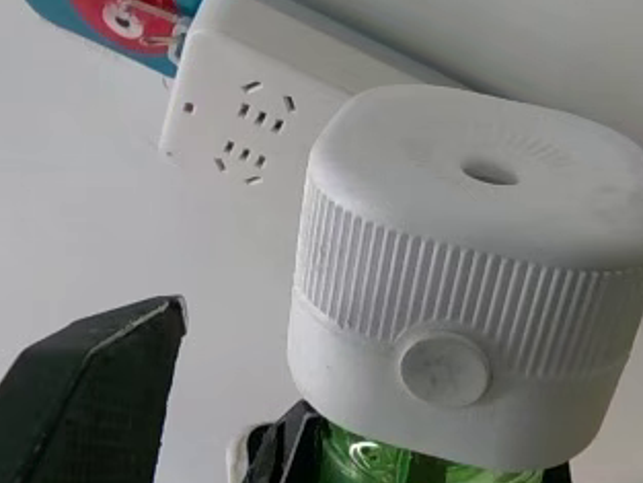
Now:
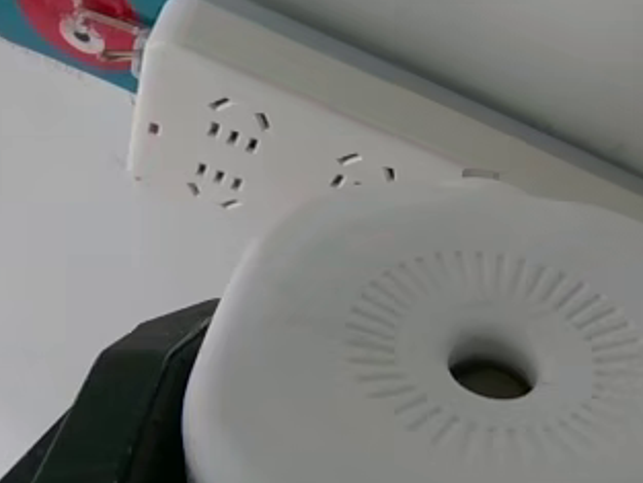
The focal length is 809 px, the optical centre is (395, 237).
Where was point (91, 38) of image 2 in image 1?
[131, 23]
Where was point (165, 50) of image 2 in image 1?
[204, 37]
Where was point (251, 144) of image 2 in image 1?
[277, 125]
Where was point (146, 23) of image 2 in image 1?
[185, 12]
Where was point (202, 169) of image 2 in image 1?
[230, 146]
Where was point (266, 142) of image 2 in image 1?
[290, 123]
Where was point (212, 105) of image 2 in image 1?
[244, 88]
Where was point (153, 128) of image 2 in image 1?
[187, 107]
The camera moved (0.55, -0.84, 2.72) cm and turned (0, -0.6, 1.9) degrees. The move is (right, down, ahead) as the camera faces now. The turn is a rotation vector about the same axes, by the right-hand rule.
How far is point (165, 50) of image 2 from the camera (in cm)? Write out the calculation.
Match in image 1: (204, 37)
Lens distortion: small
With the camera's turn undone = (204, 37) rotated by (0, 0.6, -1.9) degrees = (206, 44)
Shift in x = 206 − 165 = 41 px
Pixels from centre = 206 − 395 = -189 px
Depth = (focal length × move right − pixels from centre × move ahead) ÷ shift = (809 × 0.55 − (-189) × 2.72) ÷ 41 = (444.95 − (-514.08)) ÷ 41 = 959.03 ÷ 41 = 23.4 cm
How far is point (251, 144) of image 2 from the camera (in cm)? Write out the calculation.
Match in image 1: (277, 125)
Lens distortion: small
With the camera's turn undone = (277, 125) rotated by (0, 0.6, -1.9) degrees = (282, 129)
Shift in x = 282 − 251 = 31 px
Pixels from centre = 282 − 395 = -113 px
Depth = (focal length × move right − pixels from centre × move ahead) ÷ shift = (809 × 0.55 − (-113) × 2.72) ÷ 31 = (444.95 − (-307.36)) ÷ 31 = 752.31 ÷ 31 = 24.3 cm
